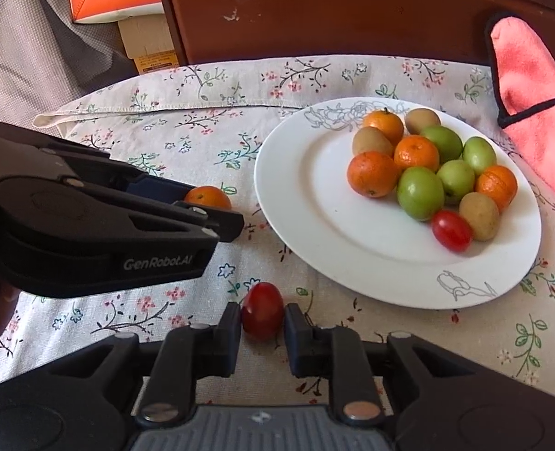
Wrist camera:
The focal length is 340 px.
Depth-wise, the spot at x=480, y=144 or the spot at x=86, y=285: which comes first?
spot at x=86, y=285

The spot at x=220, y=34 is how far from the camera, in inches? Number only.
12.0

Tell me the distance between the camera and the spot at x=505, y=277. I need it in inches. Number only.
6.3

